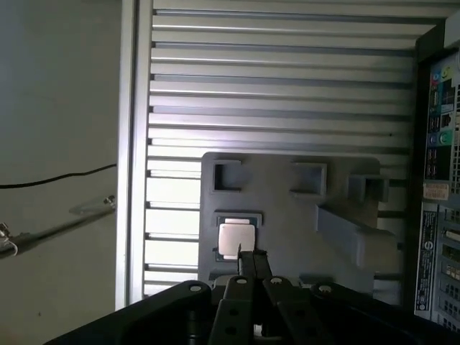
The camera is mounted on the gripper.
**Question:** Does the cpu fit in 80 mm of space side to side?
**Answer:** Yes

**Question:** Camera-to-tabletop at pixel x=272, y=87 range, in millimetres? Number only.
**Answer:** 348

